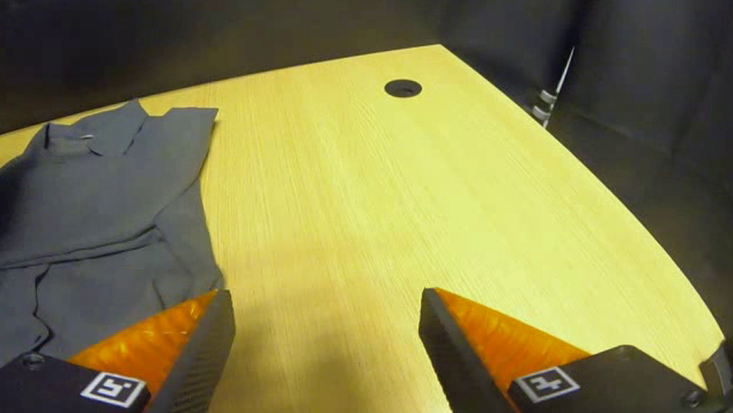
**Along the viewing direction, how far away is the wooden table at (413, 199)?
A: 368 mm B: 1044 mm C: 1758 mm D: 620 mm**
A

**closer one? point (206, 246) / point (230, 41)
A: point (206, 246) B: point (230, 41)**
A

**Which one is closer up, point (208, 197) or point (91, 241)?
A: point (208, 197) B: point (91, 241)**
B

**I'd like the distance from the camera to point (267, 299).
A: 668 mm B: 292 mm C: 441 mm D: 1011 mm**
B

**Along the viewing direction, how far away is point (546, 187)?
A: 227 mm B: 374 mm C: 617 mm**
B

**How far from the wooden table at (413, 199) is point (208, 197)?
A: 215 mm B: 350 mm**
A

